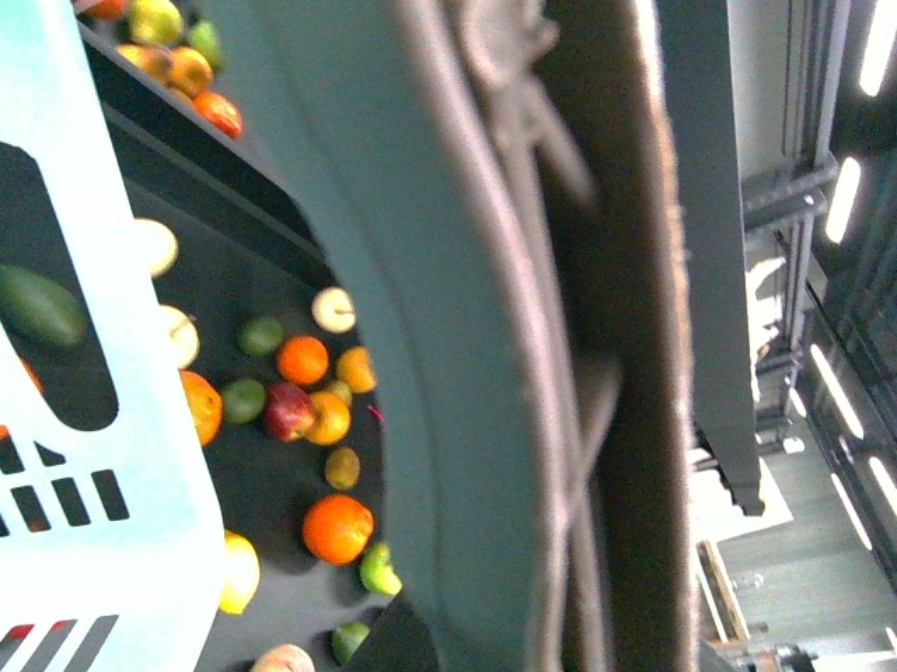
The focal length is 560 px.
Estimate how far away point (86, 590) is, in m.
0.225
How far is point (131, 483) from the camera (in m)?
0.219
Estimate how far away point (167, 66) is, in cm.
79.1
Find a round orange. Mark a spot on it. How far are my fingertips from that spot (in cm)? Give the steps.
Where the fingertips would meet: pixel (496, 458), depth ≈ 10.2 cm
Round orange: pixel (338, 525), depth ≈ 76.5 cm
Forward = object depth − fingertip depth = 76.5 − 10.2 = 66.3 cm
Right of the fingertips ≈ -15.9 cm
Down from the fingertips ≈ 23.2 cm
Straight-line distance = √(forward² + right² + down²) = √(66.3² + (-15.9)² + 23.2²) = 72.0 cm
